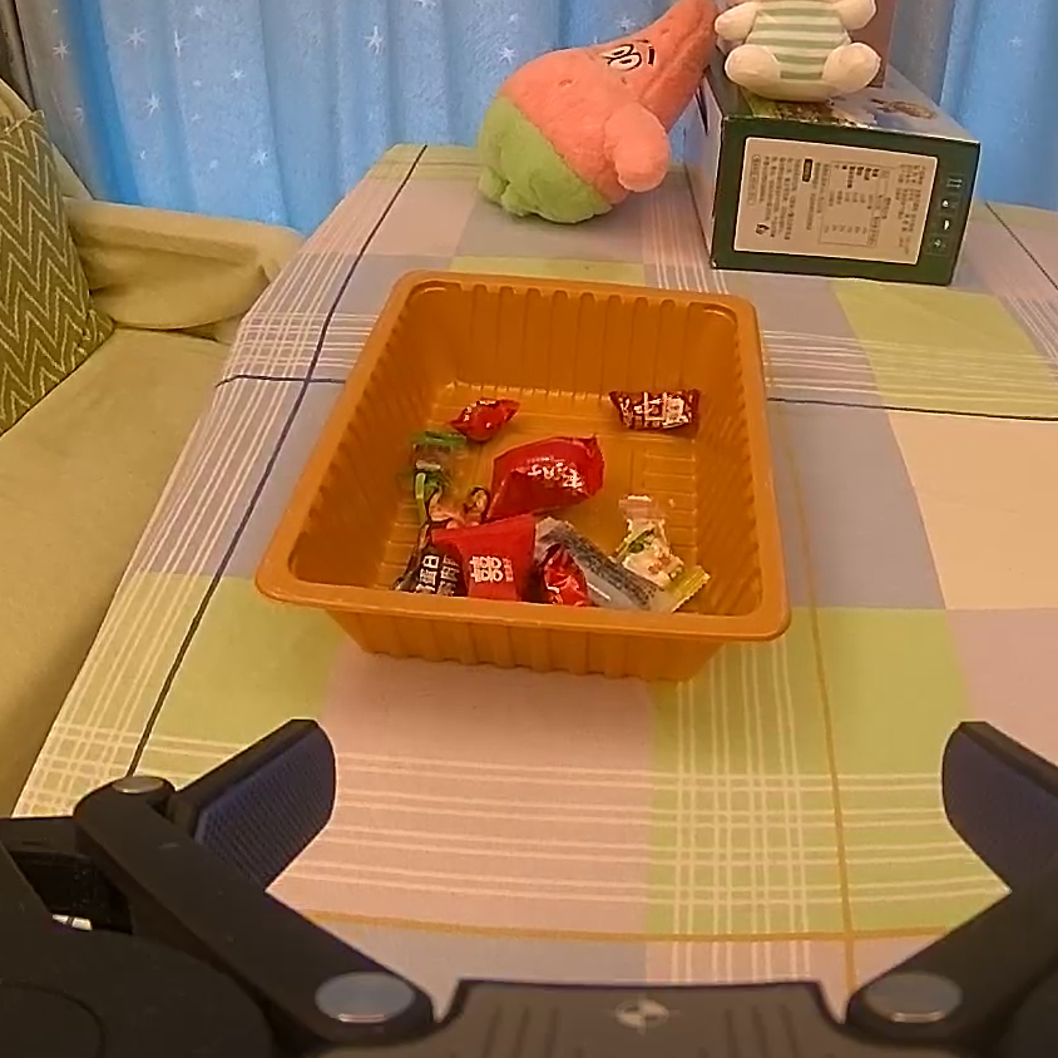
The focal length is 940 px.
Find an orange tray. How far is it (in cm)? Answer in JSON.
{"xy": [415, 337], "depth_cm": 54.6}
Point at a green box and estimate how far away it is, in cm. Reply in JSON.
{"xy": [841, 206], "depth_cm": 69.6}
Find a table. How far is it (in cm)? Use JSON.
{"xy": [1029, 513], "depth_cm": 53.1}
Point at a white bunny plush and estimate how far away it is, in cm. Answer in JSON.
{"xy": [791, 11], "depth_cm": 63.7}
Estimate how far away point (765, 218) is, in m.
0.701
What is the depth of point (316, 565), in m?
0.393
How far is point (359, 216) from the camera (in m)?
0.767
